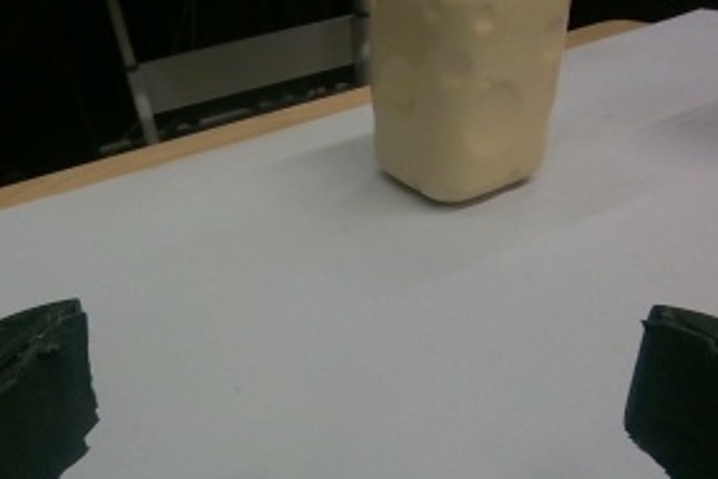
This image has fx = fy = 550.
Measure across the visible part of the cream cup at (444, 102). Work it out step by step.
True span ≈ 9.7 cm
Endpoints: (374, 102), (552, 102)
Span in the image = 552 - 374 = 178 px
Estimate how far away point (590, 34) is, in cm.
61.5
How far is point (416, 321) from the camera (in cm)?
24.3
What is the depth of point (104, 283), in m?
0.293
